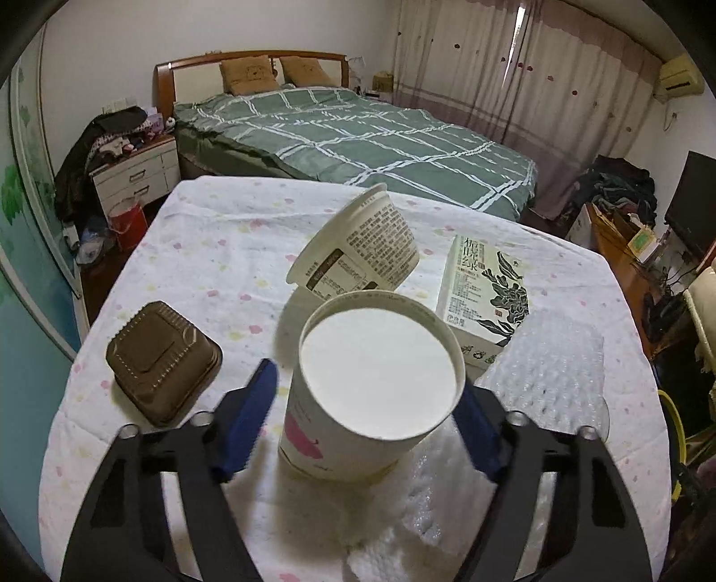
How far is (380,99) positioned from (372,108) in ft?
4.305

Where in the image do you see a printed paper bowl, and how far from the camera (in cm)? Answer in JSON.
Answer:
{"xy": [355, 253], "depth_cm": 14.5}

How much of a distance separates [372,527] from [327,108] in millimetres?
2004

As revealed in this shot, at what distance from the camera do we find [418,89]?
7.731 feet

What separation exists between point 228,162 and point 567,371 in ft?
4.225

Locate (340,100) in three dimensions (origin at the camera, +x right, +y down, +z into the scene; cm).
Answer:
(-11.3, -156.0, 181.3)

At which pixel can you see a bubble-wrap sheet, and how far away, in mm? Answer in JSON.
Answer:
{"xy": [551, 363], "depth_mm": 109}

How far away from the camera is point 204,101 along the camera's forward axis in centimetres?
133.5

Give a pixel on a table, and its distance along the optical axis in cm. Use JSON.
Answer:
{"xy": [215, 251], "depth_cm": 21.8}

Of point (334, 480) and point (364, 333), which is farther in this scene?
point (334, 480)

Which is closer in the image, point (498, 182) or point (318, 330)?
point (318, 330)

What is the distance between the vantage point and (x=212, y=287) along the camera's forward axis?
19.4 centimetres

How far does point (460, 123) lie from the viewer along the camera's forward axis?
2.328 m

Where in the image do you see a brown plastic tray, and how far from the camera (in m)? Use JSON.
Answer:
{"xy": [162, 361], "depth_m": 0.120}

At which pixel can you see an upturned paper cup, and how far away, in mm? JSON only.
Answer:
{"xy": [361, 403], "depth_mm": 71}

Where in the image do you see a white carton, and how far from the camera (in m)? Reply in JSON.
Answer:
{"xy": [486, 290], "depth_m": 0.190}

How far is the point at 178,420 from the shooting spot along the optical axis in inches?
4.88

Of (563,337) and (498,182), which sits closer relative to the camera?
(563,337)

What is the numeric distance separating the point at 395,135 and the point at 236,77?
131.8cm

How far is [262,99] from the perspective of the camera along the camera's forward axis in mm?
1411

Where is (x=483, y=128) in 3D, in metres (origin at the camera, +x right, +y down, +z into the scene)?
(1.316, -1.706, 2.212)

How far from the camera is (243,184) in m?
0.274

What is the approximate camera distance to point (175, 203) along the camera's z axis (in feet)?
0.826
